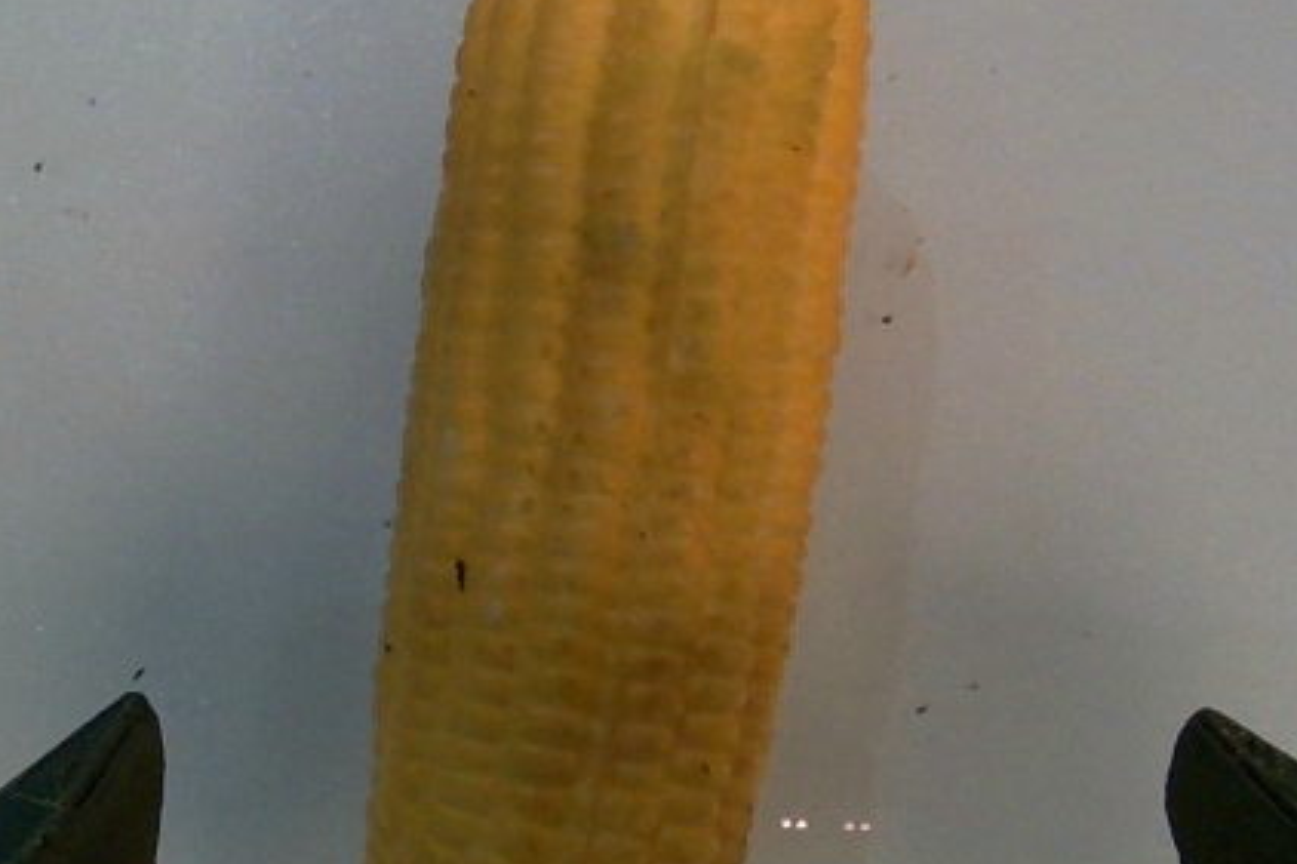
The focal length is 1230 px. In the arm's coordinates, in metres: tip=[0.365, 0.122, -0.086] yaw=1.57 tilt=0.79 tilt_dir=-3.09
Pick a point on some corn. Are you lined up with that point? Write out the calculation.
Corn: at (656, 127)
Where the gripper would land if lowered vertically: (652, 758)
Gap right in the image ≈ 0.001 m
Gap up in the image ≈ 0.064 m
Image right, in the arm's axes = (cos(yaw), sin(yaw)) = (cos(1.57), sin(1.57)) = (0.001, 1.000)
Image up, in the arm's axes = (-sin(yaw), cos(yaw)) = (-1.000, 0.001)
Move = gap right × image right + gap up × image up = 0.001 × (0.001, 1.000) + 0.064 × (-1.000, 0.001) = (-0.064, 0.001) m
Goal = tip + move = (0.365, 0.122) + (-0.064, 0.001) = (0.301, 0.123) m
Distance to move = √((-0.064)² + 0.001²) = 0.064 m
Lined up (within 0.02 m)? 0.064 ≥ 0.02, so no
